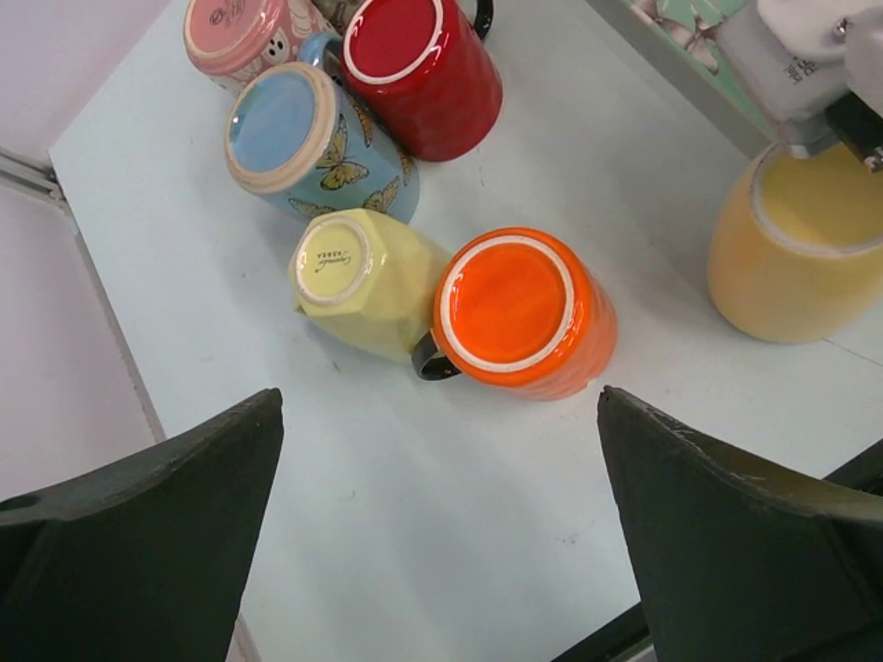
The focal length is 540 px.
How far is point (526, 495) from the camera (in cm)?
33.5
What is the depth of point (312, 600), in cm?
38.4
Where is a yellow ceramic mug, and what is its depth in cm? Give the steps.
Location: (363, 272)
Opposite edges: (338, 338), (396, 221)
Size in pixels = sqrt((396 - 338)**2 + (338 - 221)**2) = 131 px
Actual size ~ 7.2 cm
Depth = focal length * actual size / size in pixels = 540 * 7.2 / 131 = 29.7 cm
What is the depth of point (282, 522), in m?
0.41
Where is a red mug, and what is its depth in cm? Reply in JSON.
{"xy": [415, 58], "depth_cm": 31.5}
